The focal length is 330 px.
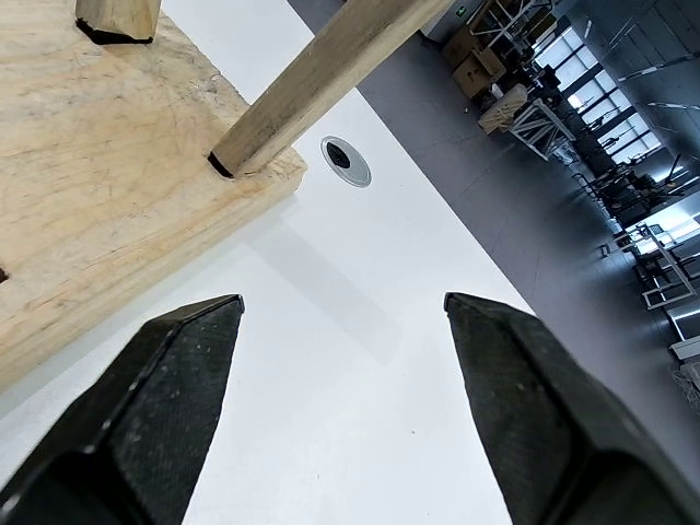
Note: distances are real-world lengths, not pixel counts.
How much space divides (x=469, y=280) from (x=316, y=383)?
0.234 meters

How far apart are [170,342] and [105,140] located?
0.436 ft

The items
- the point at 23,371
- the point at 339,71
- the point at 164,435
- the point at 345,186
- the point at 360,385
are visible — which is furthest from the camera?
the point at 345,186

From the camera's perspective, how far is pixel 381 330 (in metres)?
0.237

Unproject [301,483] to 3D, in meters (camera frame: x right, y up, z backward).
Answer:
(-0.021, -0.093, -0.155)

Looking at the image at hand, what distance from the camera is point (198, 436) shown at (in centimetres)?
7.4

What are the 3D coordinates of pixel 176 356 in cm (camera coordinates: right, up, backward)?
(-3.3, -1.4, -6.6)

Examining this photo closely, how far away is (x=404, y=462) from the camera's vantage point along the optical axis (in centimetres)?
19.5

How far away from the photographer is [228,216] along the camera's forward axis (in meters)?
0.173

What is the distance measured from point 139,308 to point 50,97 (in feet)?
0.322

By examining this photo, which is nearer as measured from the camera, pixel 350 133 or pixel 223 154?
pixel 223 154

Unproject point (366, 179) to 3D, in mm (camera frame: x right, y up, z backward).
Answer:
(20, 102, -325)

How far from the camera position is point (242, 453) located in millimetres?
146

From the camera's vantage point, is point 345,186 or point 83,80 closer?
point 83,80

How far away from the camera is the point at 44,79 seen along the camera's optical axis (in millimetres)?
143

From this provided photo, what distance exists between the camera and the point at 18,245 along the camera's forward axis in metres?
0.109

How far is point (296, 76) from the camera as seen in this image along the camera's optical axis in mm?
149

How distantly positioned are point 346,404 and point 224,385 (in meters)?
0.113

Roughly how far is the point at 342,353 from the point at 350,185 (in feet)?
0.541

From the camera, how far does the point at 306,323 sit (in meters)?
0.200

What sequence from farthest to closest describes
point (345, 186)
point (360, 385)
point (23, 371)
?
1. point (345, 186)
2. point (360, 385)
3. point (23, 371)

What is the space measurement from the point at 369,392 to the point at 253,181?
14.3cm
